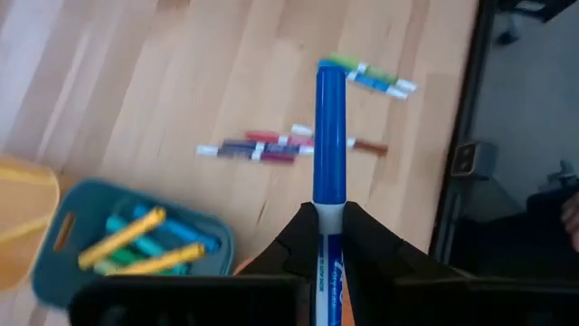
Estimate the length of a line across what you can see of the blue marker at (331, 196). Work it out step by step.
Actual size ≈ 1.0 cm
Edges: (313, 196), (345, 196)
Size in the image = 345 − 313 = 32 px
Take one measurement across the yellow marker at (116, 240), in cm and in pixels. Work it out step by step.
Actual size ≈ 12.8 cm
Edges: (79, 263), (164, 211)
Size in the image = √((164 − 79)² + (263 − 211)²) = 100 px
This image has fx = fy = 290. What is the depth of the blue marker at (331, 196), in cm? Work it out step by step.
Distance from the camera = focal length × actual size / size in the image = 290 × 1.0 / 32 = 9.1 cm
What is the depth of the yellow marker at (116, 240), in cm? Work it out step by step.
Distance from the camera = focal length × actual size / size in the image = 290 × 12.8 / 100 = 37.1 cm
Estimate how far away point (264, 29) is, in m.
0.440
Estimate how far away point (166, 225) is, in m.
0.383
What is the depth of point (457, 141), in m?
0.415
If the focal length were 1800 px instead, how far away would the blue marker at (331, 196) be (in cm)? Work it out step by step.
Distance from the camera = focal length × actual size / size in the image = 1800 × 1.0 / 32 = 56.2 cm
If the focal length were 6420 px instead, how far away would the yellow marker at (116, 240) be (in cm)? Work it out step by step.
Distance from the camera = focal length × actual size / size in the image = 6420 × 12.8 / 100 = 821.8 cm
